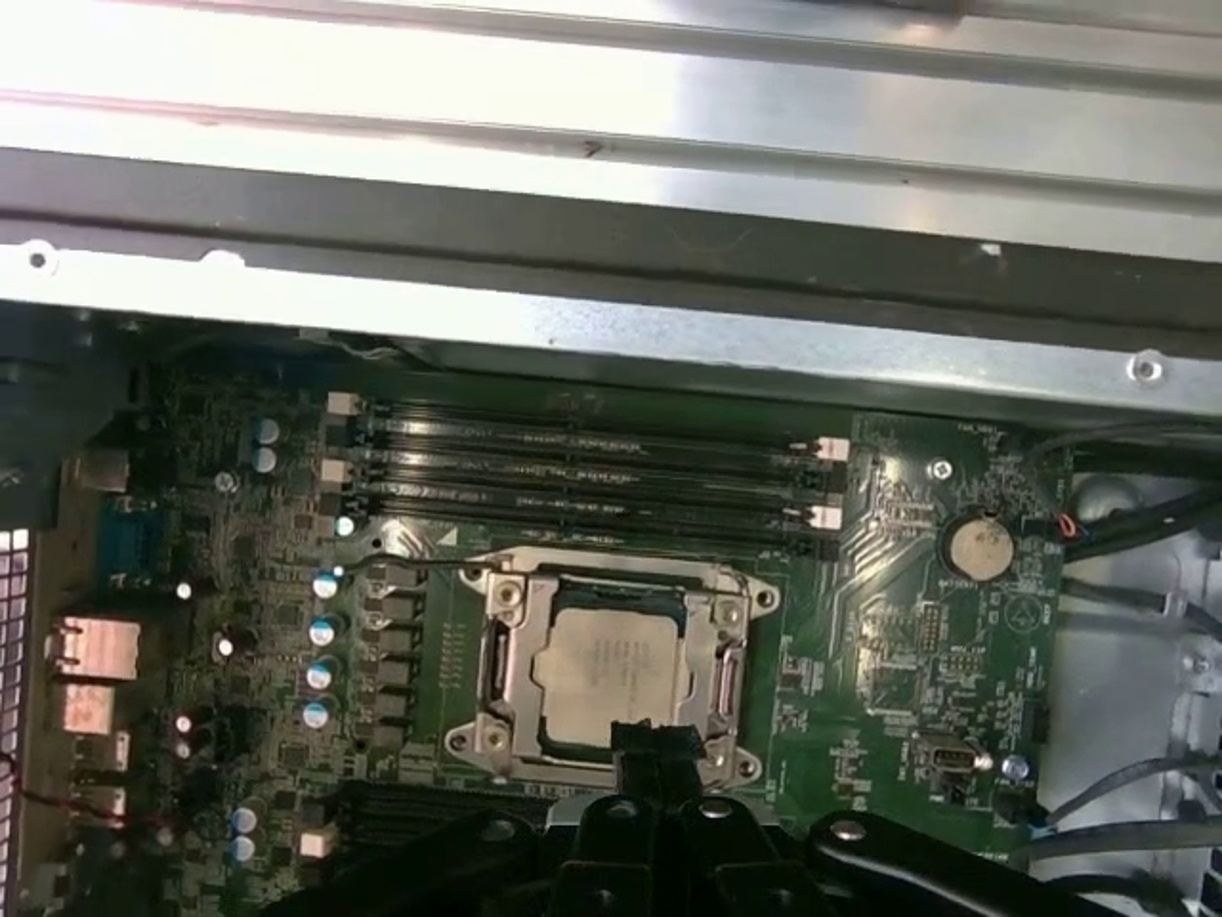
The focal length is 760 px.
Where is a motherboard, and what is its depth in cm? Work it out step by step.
Position in the image: (392, 587)
Endpoints: (63, 631), (1051, 661)
Size in pixels = √((1051 − 63)² + (661 − 631)²) = 988 px
True size ≈ 30.7 cm
Distance from the camera = focal length × true size ÷ size in pixels = 760 × 30.7 ÷ 988 = 23.6 cm
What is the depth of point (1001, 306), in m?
0.09
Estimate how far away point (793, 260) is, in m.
0.09
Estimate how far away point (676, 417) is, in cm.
24.5
